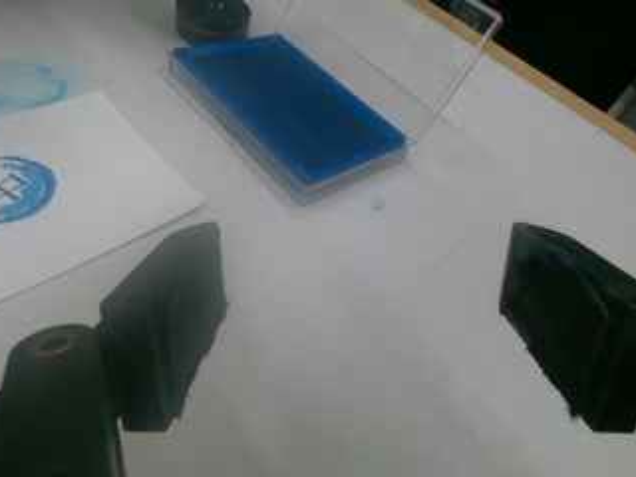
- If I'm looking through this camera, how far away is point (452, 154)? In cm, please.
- 29.6 cm.
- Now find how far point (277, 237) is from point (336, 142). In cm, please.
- 7.3 cm.
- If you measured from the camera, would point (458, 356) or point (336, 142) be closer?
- Point (458, 356).
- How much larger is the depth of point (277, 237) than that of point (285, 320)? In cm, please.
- 2.8 cm.
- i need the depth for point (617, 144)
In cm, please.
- 36.9 cm.
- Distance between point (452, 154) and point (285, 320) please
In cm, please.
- 18.1 cm.
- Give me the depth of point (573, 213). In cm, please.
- 28.6 cm.
